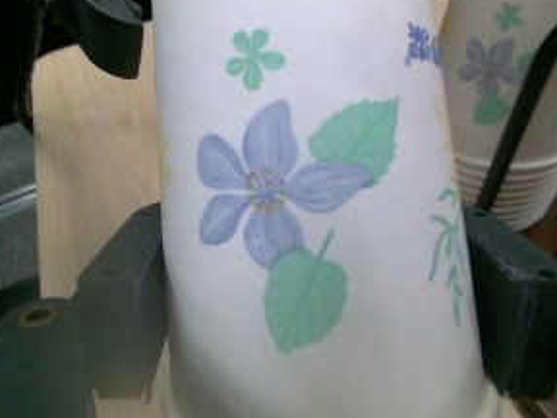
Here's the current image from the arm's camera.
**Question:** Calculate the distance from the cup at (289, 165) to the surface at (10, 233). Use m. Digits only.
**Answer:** 1.331

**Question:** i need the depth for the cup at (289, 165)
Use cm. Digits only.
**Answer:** 5.3

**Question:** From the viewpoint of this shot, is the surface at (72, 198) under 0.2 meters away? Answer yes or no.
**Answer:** No

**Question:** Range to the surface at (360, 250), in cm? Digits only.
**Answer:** 5.3

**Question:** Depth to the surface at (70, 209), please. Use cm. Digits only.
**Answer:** 26.2

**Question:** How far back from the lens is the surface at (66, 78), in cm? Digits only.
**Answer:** 37.0

